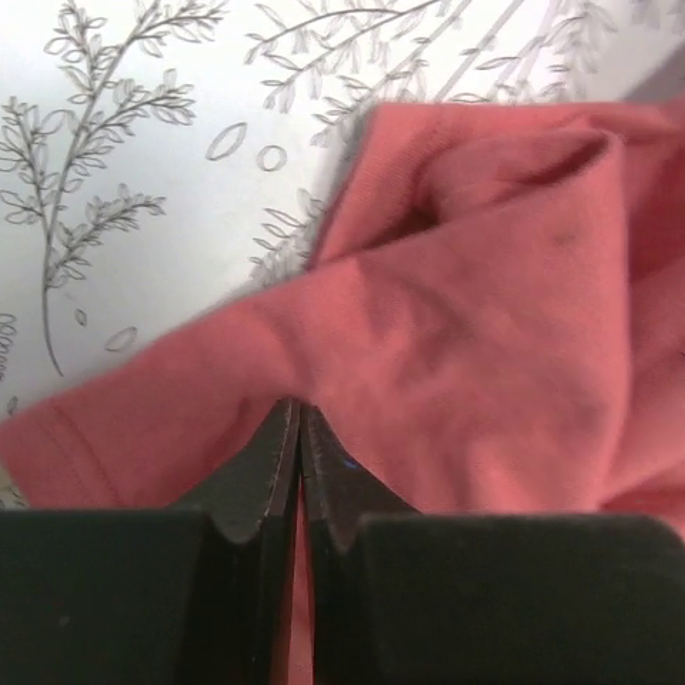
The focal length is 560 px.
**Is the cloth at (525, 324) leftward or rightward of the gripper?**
Right, as far as I can tell.

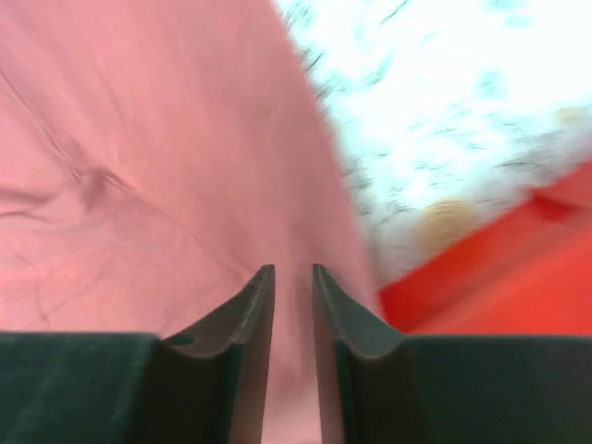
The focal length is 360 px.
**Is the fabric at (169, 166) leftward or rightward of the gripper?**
Left, as far as I can tell.

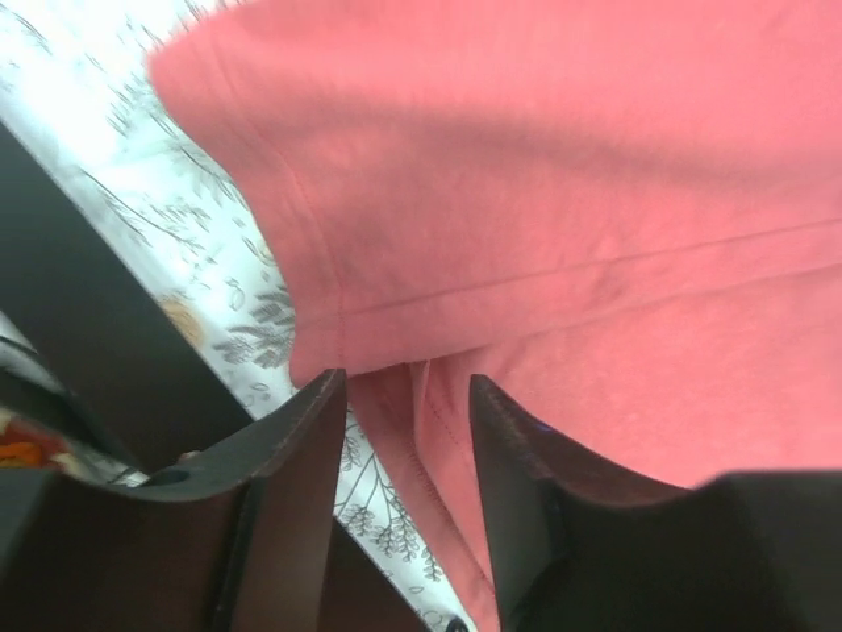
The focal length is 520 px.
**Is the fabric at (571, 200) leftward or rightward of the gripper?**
Right, as far as I can tell.

